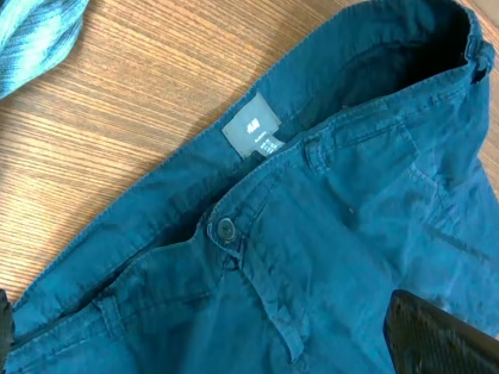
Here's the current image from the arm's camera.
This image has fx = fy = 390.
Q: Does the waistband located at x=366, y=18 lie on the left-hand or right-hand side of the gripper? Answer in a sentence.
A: Measured against the claw, the waistband located at x=366, y=18 lies right.
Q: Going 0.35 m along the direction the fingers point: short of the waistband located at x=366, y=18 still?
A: no
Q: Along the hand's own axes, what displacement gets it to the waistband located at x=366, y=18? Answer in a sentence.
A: Move 0.108 m to the right, 0.052 m up and 0.201 m forward.
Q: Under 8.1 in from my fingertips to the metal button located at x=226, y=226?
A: yes
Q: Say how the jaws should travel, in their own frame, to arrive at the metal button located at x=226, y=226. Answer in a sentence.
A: It's 0.016 m to the right, 0.062 m down and 0.128 m forward.
